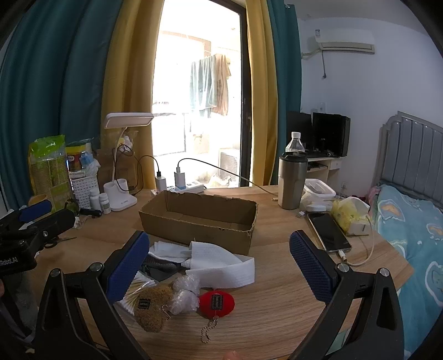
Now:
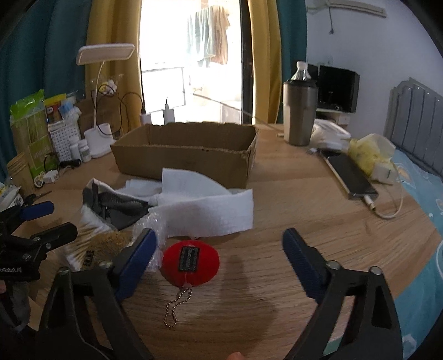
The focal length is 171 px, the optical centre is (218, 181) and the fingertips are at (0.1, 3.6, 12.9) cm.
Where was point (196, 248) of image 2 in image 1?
[220, 295]
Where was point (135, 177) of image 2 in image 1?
[160, 238]
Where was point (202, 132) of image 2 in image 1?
[213, 204]
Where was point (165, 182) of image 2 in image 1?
[193, 252]
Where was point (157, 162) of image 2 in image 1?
[182, 232]
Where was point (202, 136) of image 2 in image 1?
[213, 208]
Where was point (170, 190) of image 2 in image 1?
[197, 257]
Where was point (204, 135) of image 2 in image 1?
[214, 207]
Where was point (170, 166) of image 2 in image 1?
[196, 239]
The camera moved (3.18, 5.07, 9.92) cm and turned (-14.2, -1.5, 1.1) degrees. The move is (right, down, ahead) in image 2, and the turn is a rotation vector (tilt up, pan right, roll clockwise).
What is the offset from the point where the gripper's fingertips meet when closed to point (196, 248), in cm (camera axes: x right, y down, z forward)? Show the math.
Same point in image 1: (220, 295)
Lens distortion: too large to triangulate
Depth by eye ≈ 14.3 cm
Right of the camera ≈ -2.0 cm
Down from the camera ≈ 6.0 cm
Offset = (right, down, depth) − fingertips = (-2.0, 6.0, 14.3) − (0.1, 3.6, 12.9) = (-2.1, 2.4, 1.4) cm
Between the fingers? no
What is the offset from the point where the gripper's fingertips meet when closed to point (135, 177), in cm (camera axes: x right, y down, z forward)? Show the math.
Same point in image 1: (160, 238)
Lens distortion: too large to triangulate
Depth by eye ≈ 30.1 cm
Right of the camera ≈ -16.1 cm
Down from the camera ≈ -0.8 cm
Offset = (right, down, depth) − fingertips = (-16.1, -0.8, 30.1) − (0.1, 3.6, 12.9) = (-16.2, -4.4, 17.2) cm
Between the fingers? no
